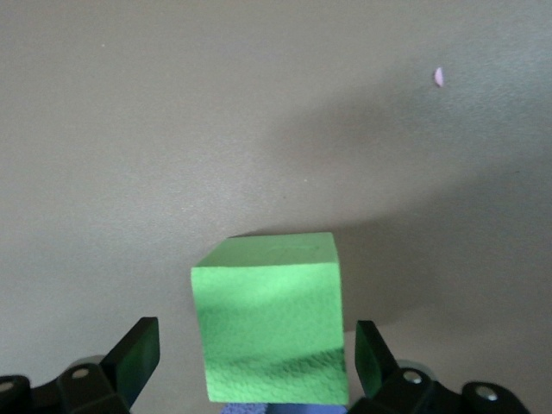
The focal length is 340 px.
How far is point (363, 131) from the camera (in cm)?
17.4
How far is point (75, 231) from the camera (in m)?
0.20
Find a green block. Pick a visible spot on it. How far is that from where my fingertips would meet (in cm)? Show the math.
Where the fingertips would meet: pixel (257, 337), depth ≈ 16.4 cm
Green block: pixel (267, 291), depth ≈ 13.2 cm
Ahead = object depth - fingertip depth = 13.2 - 16.4 = -3.2 cm
Right of the fingertips ≈ 0.6 cm
Down from the fingertips ≈ -3.0 cm
Total distance = √(ahead² + right² + down²) = √((-3.2)² + 0.6² + (-3.0)²) = 4.4 cm
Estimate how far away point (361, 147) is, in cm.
17.5
